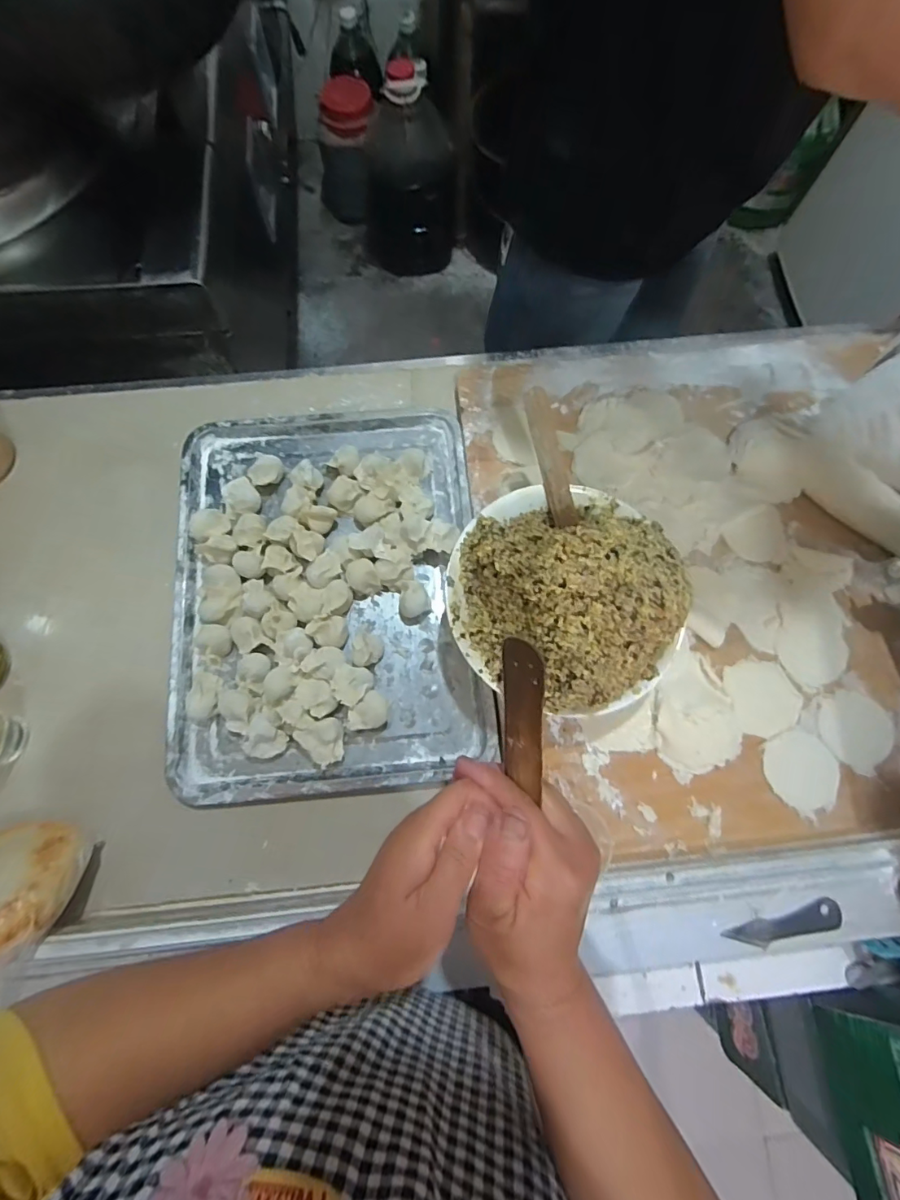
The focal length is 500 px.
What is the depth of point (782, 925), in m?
0.436
